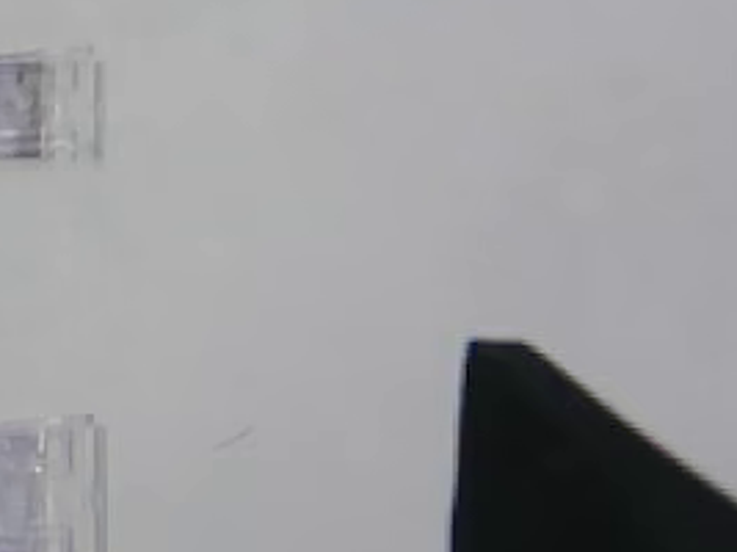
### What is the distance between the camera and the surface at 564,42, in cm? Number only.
44.0

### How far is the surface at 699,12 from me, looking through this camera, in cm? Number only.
45.4

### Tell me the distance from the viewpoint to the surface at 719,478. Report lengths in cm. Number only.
36.5

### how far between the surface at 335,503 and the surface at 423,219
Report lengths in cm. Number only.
9.2

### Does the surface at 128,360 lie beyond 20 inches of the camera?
no

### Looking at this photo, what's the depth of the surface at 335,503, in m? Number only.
0.345

